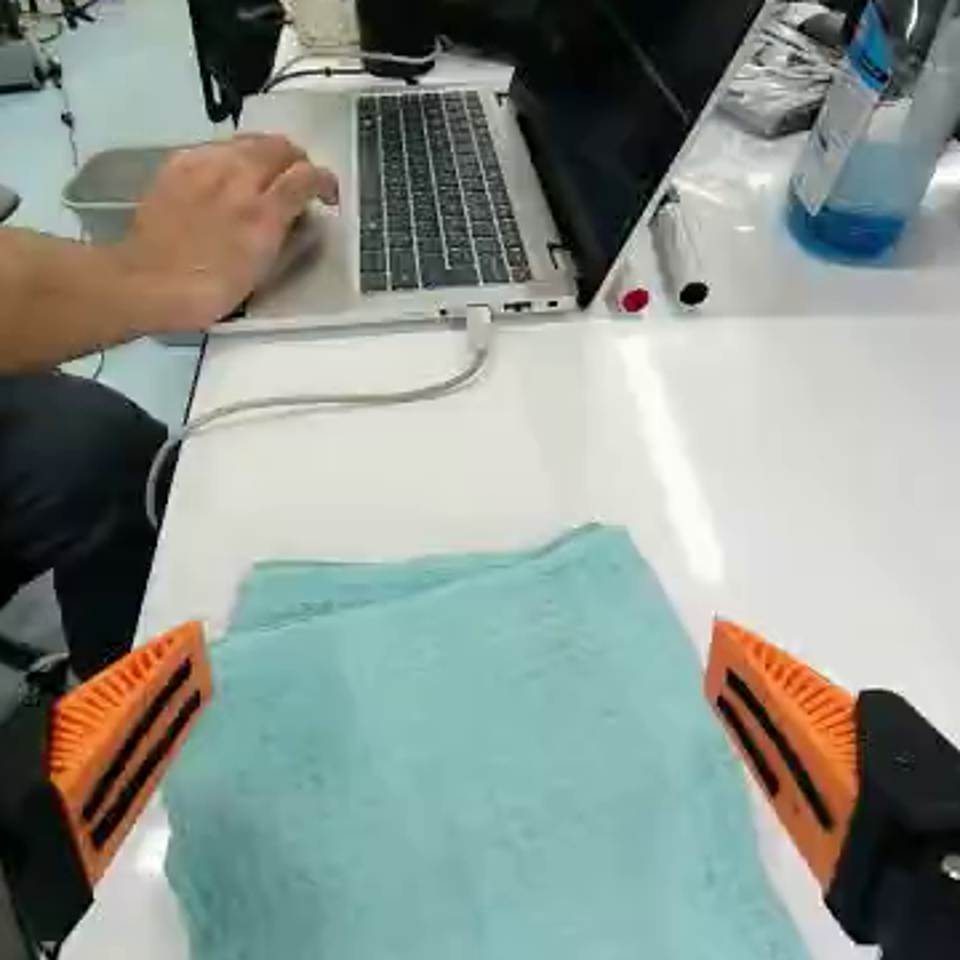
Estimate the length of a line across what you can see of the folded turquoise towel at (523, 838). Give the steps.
Physical span ≈ 18.3 cm
Opposite edges: (170, 880), (753, 812)
Span in pixels = √((753 - 170)² + (880 - 812)²) = 587 px
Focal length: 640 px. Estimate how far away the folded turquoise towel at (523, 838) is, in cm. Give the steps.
Depth = focal length × physical span / span in pixels = 640 × 18.3 / 587 = 20.0 cm
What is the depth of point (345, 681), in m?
0.23
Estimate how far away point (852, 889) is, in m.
0.12
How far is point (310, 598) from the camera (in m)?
0.26
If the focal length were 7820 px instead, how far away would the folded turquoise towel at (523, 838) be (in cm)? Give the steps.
Depth = focal length × physical span / span in pixels = 7820 × 18.3 / 587 = 243.8 cm
